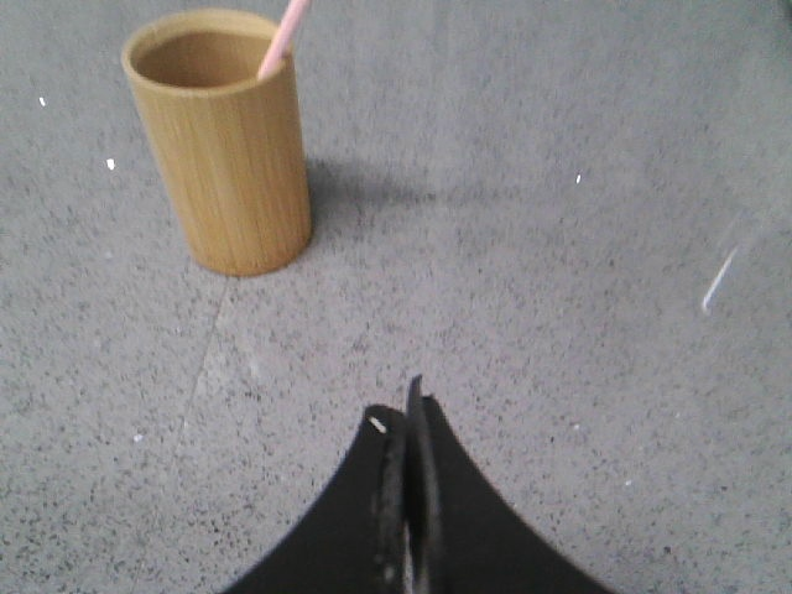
> The gripper needs to line up with the bamboo cylinder near 220,126; what side-to-side move does that take? Give it in m. Round it.
0.09 m left
> Estimate depth: the bamboo cylinder near 220,126. Give it in m. Round it.
0.29 m
